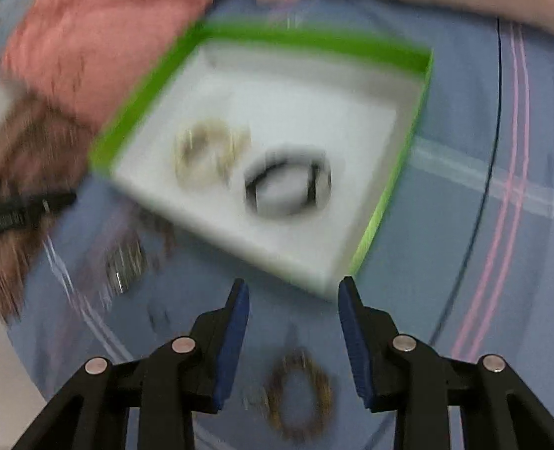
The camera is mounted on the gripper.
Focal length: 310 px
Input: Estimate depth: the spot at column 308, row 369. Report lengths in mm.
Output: 214 millimetres.
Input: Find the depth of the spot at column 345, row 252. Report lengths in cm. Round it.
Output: 23 centimetres.
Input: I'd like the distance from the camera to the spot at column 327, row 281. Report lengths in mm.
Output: 231 millimetres.
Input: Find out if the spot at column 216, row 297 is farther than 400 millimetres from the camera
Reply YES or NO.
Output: NO.
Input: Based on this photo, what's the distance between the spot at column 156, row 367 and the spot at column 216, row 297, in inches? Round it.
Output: 7 inches.
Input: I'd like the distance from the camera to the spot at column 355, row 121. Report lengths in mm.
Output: 272 millimetres.
